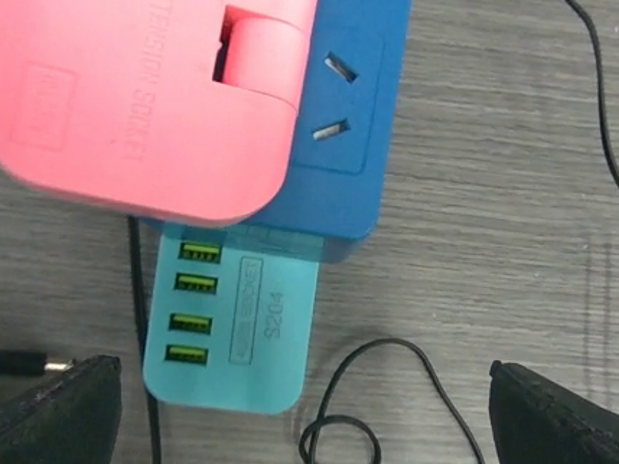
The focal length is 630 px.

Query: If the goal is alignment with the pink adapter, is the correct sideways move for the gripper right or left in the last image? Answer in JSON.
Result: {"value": "left"}
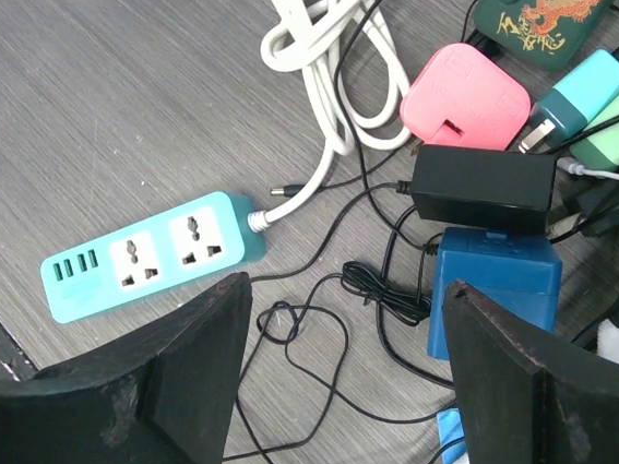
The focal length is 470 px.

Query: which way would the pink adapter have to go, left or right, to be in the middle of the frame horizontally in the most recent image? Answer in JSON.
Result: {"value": "left"}
